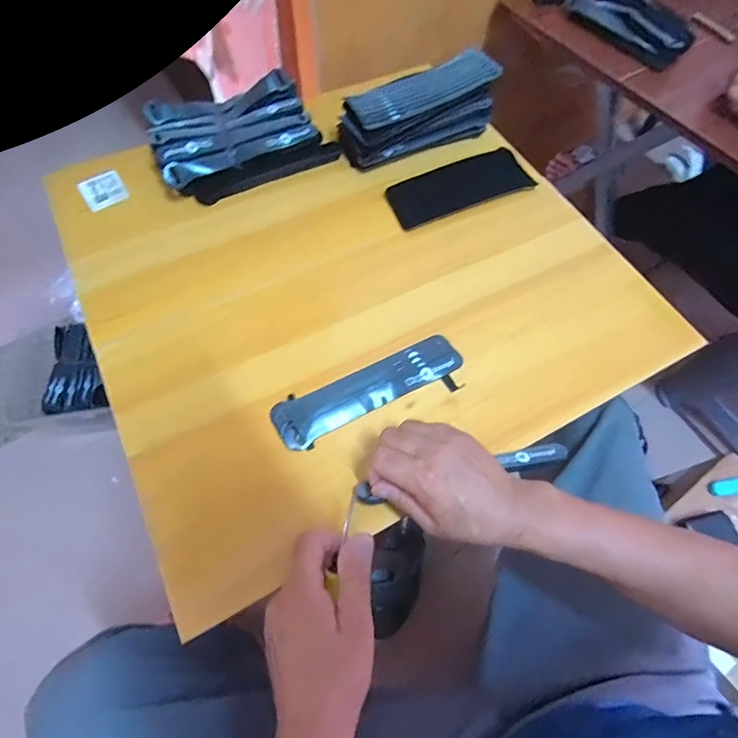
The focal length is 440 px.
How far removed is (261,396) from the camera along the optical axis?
1.539 feet

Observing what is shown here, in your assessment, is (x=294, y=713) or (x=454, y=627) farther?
(x=454, y=627)

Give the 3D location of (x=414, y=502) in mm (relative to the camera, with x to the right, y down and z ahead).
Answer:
(37, 108, 356)

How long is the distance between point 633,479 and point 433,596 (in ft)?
1.40

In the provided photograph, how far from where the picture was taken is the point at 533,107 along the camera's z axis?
4.739ft

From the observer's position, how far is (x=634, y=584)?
323mm

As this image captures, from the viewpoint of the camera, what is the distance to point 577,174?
1.12m

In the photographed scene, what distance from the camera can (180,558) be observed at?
1.252 feet

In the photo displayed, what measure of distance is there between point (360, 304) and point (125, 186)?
0.35 m

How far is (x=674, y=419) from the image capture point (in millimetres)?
988

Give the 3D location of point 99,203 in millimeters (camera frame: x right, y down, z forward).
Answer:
(-342, -210, 554)

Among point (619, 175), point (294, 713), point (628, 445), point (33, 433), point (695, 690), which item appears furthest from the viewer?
point (619, 175)

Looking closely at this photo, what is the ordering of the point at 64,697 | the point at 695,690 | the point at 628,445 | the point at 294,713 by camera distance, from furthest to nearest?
the point at 628,445 → the point at 695,690 → the point at 64,697 → the point at 294,713

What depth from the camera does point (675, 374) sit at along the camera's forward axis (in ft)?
3.03

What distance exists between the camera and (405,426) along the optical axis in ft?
1.27

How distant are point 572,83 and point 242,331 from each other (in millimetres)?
1355

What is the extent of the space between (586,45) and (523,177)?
30.4 centimetres

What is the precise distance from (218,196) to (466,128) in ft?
1.16

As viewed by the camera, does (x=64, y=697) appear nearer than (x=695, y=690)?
Yes

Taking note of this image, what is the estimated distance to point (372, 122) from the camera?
547mm

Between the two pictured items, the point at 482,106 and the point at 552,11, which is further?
the point at 552,11

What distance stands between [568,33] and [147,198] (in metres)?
0.70

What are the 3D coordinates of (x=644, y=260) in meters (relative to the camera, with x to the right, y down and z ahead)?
(0.574, -0.226, 0.913)
